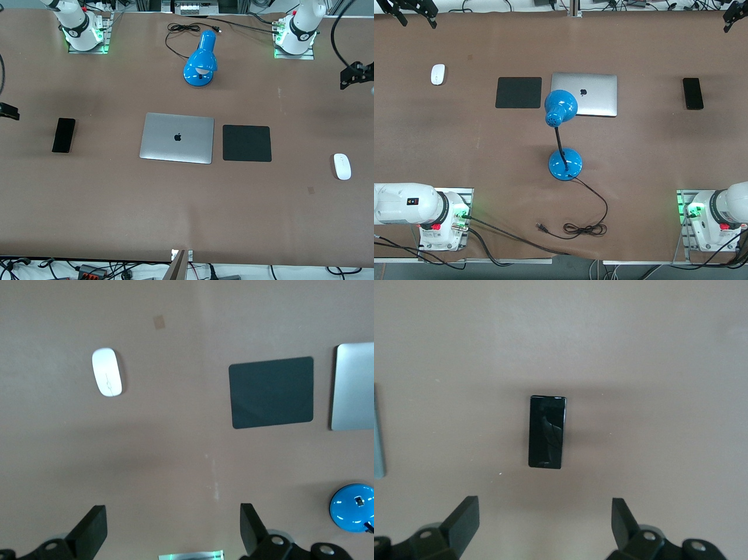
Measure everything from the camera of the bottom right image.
Estimate the distance from the fingertips to the phone near (547, 431). Around 0.307 meters.
